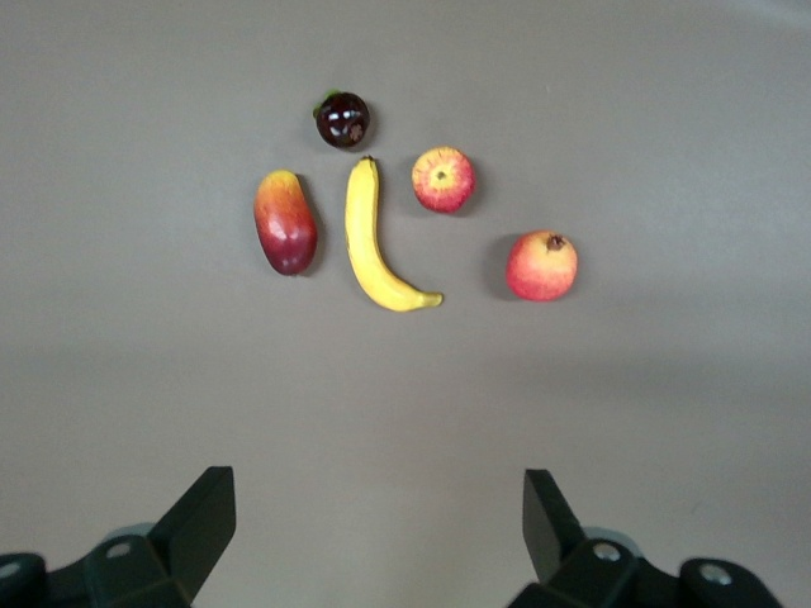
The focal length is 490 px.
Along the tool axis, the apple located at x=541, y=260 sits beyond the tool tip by 36 centimeters.
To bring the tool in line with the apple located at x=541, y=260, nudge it right.
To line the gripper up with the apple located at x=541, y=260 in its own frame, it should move 15 centimeters to the right and 8 centimeters up.
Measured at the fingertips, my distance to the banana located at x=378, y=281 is 42 centimeters.
